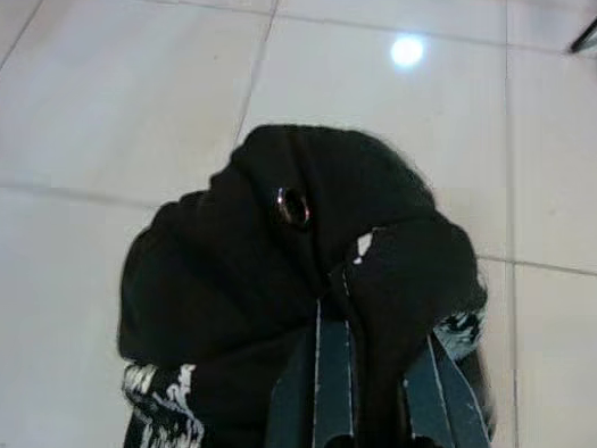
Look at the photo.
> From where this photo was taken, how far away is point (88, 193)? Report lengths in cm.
About 87.9 cm
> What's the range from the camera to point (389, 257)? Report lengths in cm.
About 9.1 cm
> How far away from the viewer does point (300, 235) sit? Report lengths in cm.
About 12.0 cm
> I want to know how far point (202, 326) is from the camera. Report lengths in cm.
About 13.4 cm
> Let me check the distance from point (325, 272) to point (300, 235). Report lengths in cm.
About 1.3 cm
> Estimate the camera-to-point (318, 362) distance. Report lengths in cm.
About 7.8 cm
